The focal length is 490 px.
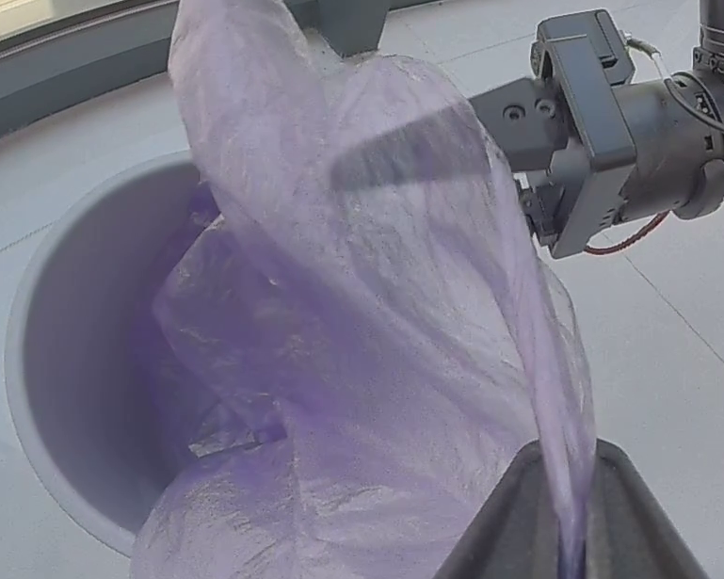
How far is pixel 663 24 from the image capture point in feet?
3.10

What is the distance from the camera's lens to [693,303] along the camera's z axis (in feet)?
1.97

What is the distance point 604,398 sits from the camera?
53.1 centimetres

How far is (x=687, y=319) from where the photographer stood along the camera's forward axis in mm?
586

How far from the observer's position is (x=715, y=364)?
0.56 meters

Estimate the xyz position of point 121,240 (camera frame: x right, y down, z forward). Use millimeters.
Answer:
(-136, -23, 283)

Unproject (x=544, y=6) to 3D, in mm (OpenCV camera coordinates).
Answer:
(339, -577, 842)

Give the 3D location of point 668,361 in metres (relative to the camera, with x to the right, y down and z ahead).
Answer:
(0.387, 0.109, 0.557)

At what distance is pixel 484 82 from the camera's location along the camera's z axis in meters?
0.71

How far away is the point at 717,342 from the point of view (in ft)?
1.90

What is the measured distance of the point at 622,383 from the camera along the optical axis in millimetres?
534

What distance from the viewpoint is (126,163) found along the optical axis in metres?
0.55
